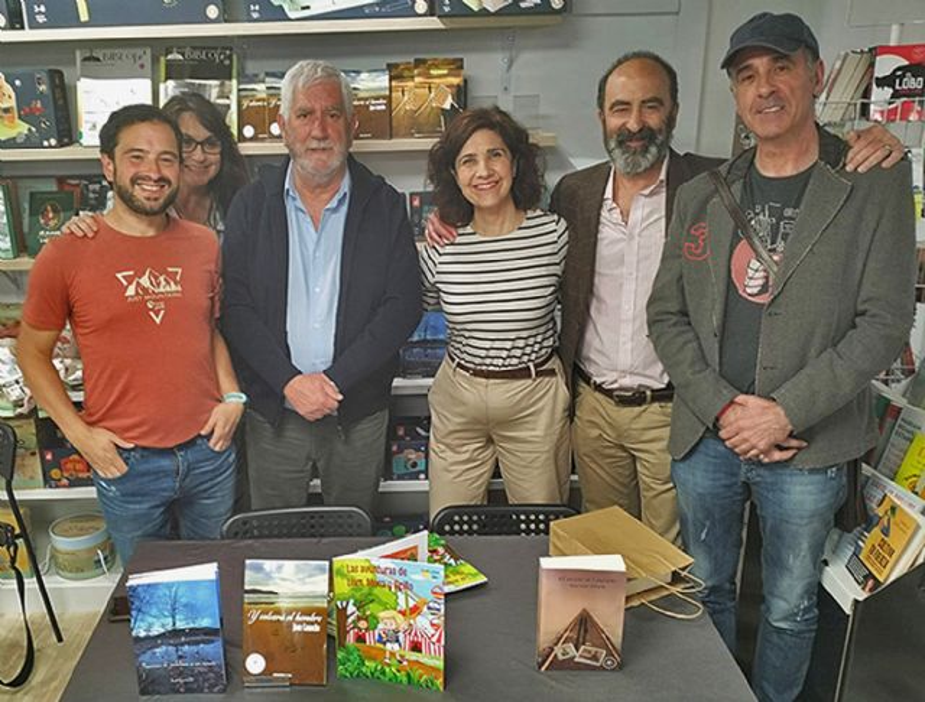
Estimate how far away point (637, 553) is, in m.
1.51
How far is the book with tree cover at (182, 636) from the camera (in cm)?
122.6
